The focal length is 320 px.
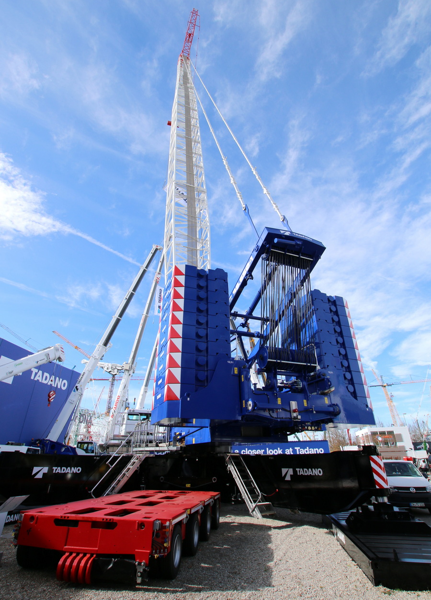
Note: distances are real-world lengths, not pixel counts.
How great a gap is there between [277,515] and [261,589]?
5734 millimetres

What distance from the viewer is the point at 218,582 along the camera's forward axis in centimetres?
460

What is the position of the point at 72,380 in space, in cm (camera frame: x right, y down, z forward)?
(-1353, 764, 3061)

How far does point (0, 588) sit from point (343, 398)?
9.77 m

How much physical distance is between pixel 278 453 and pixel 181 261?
12452mm

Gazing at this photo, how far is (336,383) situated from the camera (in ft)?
35.9

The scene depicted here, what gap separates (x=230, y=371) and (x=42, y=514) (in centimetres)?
641

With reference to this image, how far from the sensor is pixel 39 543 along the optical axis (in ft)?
14.8

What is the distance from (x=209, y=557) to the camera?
5.68 meters

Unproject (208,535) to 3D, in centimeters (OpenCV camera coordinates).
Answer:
(-15, 498, 685)

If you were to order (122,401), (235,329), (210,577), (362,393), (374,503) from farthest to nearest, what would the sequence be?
1. (122,401)
2. (235,329)
3. (362,393)
4. (374,503)
5. (210,577)

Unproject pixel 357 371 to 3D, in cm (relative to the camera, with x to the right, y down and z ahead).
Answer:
(524, 263, 1194)

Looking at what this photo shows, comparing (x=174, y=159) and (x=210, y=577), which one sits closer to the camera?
(x=210, y=577)

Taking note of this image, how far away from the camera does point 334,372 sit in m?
11.1

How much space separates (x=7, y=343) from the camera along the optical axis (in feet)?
73.0

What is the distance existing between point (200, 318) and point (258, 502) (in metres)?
5.54

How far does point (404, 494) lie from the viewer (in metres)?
10.5

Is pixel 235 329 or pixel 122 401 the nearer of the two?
pixel 235 329

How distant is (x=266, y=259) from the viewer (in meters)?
11.8

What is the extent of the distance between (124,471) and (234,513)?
148 inches

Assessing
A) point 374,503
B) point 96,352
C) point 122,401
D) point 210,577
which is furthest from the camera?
point 122,401

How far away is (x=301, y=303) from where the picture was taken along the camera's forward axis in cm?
1186

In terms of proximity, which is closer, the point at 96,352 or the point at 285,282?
the point at 285,282
